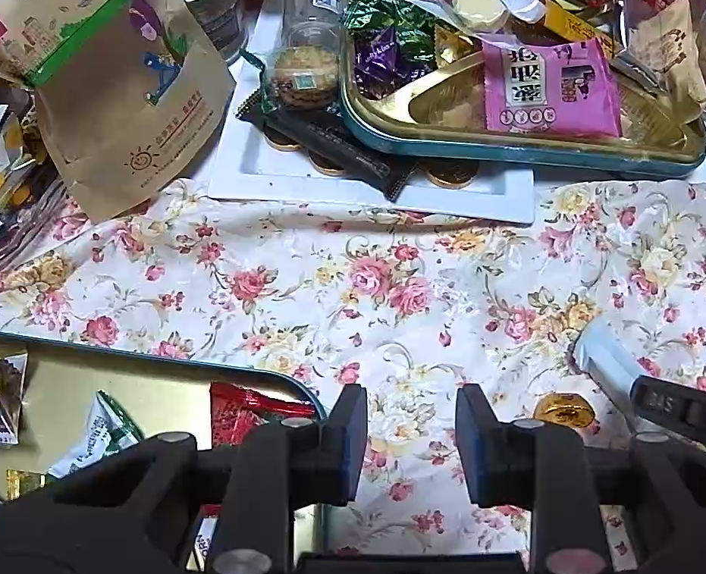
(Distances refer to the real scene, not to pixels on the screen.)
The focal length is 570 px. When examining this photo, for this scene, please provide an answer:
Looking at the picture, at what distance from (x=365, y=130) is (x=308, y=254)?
0.09m

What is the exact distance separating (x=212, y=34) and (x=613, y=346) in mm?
370

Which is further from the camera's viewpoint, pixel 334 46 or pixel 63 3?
pixel 334 46

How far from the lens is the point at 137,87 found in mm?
338

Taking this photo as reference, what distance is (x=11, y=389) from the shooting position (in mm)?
324

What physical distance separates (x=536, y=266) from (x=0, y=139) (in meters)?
0.42

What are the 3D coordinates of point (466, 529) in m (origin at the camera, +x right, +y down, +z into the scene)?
(0.065, 0.145, 0.310)

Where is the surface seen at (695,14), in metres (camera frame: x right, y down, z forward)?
(0.290, -0.236, 0.381)

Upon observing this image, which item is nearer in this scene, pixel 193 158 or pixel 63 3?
pixel 63 3

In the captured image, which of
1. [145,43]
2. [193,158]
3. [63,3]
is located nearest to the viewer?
[63,3]

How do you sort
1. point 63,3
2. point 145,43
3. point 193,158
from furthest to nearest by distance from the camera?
point 193,158 > point 145,43 > point 63,3

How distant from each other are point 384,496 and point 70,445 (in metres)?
0.20

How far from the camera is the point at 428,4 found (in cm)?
35.0

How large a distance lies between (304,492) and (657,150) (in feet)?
1.25

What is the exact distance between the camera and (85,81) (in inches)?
12.34

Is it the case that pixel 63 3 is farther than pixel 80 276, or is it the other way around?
pixel 80 276

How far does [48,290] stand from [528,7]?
39.9 cm

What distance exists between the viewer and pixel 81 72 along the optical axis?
30.9 cm

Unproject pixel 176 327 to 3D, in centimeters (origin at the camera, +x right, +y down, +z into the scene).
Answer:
(-11.6, 2.7, 35.8)

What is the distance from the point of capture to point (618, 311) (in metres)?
0.36

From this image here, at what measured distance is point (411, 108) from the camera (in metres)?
0.35

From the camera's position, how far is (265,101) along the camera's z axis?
384 mm

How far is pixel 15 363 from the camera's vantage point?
325 millimetres
